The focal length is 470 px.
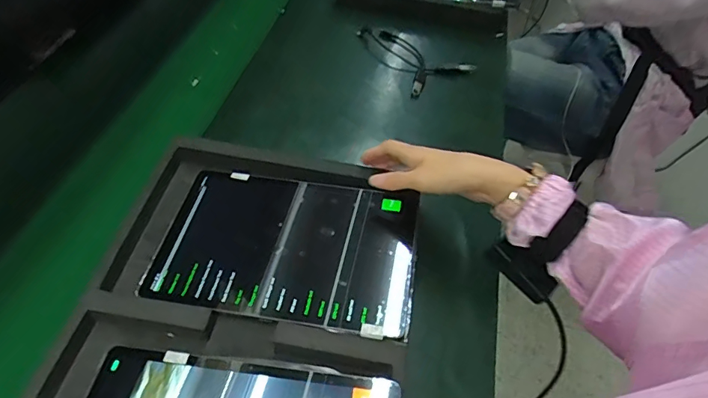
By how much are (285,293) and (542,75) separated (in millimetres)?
729

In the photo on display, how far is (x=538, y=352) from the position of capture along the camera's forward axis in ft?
3.838

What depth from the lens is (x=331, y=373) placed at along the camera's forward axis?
1.301ft

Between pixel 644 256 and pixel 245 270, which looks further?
pixel 245 270

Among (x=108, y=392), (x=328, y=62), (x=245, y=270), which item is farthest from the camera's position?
(x=328, y=62)

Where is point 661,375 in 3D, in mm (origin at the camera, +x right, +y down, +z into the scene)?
(175, 101, 266)

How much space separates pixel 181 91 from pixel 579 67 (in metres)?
0.778

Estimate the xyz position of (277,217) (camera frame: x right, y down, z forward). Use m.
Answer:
(-0.082, 0.020, 0.501)

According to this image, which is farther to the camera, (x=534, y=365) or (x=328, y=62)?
(x=534, y=365)

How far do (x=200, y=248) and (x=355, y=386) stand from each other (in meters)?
0.207

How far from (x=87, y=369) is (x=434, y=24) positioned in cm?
68.4

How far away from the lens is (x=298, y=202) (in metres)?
0.507

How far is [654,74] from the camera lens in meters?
0.925

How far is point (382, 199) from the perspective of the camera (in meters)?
0.501

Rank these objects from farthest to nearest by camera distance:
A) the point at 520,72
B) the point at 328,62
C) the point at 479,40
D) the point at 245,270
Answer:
the point at 520,72 > the point at 479,40 > the point at 328,62 > the point at 245,270

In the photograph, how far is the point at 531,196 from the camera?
1.381 ft

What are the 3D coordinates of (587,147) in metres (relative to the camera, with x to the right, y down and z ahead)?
(0.505, -0.112, 1.007)

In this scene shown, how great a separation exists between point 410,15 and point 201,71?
34.9 centimetres

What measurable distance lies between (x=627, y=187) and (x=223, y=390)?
41.72 inches

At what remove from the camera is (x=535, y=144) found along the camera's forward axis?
1.007 m

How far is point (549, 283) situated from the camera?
0.445 m

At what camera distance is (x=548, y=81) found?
3.016 feet

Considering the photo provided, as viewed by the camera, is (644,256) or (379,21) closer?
(644,256)
